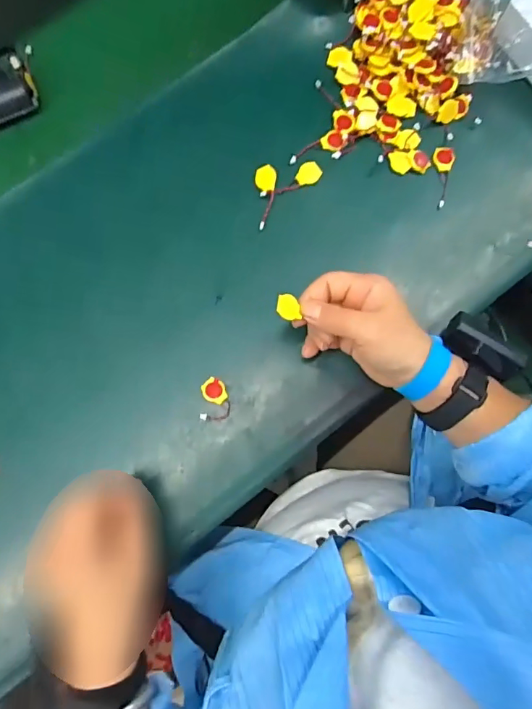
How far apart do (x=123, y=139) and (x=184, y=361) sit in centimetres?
20.9

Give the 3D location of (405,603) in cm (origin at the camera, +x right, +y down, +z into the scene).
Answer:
(8.4, 14.9, 27.4)

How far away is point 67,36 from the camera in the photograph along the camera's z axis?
20.23 inches

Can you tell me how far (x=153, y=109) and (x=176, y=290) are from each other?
0.578 feet

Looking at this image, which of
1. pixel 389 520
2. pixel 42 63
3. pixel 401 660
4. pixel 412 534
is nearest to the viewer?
pixel 401 660

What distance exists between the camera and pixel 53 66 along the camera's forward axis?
20.10 inches

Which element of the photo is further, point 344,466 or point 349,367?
point 344,466

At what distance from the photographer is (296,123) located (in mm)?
484

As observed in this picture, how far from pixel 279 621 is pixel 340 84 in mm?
479

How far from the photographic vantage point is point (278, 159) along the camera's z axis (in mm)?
475

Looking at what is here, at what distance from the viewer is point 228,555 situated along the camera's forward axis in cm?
51.1

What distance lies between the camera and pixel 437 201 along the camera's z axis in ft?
1.52

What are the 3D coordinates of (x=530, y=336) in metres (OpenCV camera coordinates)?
(0.357, -0.023, 0.625)

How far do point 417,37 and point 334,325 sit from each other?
0.31m

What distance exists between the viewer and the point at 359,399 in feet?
1.40

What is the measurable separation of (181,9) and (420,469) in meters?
0.52

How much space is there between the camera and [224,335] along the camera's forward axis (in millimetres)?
455

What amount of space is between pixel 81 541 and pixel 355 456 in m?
0.38

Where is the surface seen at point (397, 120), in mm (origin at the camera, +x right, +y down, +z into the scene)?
(129, -225, 475)

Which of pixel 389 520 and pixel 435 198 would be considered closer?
pixel 389 520

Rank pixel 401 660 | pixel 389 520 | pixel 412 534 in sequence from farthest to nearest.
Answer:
pixel 389 520 > pixel 412 534 > pixel 401 660

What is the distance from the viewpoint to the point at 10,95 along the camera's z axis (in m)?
0.49

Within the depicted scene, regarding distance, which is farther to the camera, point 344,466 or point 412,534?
point 344,466
